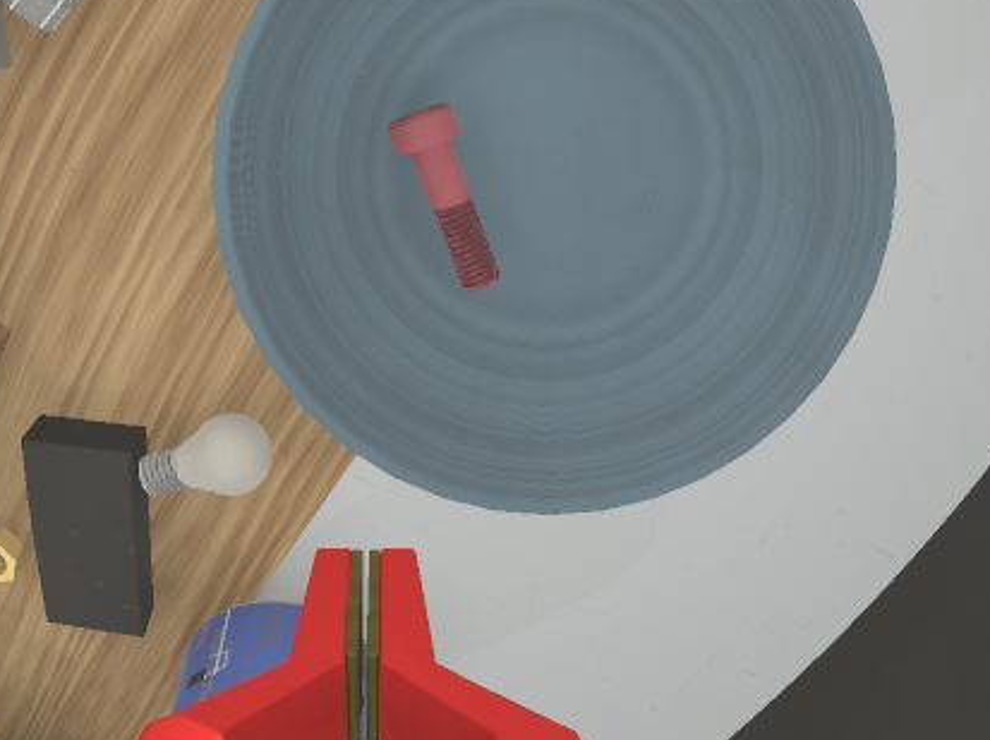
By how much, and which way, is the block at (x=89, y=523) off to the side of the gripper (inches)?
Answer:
Roughly 3.2 in to the left.
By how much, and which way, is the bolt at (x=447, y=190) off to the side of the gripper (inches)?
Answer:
Roughly 0.7 in to the right.
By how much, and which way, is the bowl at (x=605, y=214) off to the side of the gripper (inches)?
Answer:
Roughly 2.3 in to the right.
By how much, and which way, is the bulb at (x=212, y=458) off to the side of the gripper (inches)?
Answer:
Roughly 1.6 in to the left.
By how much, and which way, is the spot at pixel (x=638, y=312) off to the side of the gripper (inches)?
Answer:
Roughly 2.8 in to the right.
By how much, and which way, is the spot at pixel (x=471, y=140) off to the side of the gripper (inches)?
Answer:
Roughly 0.9 in to the right.
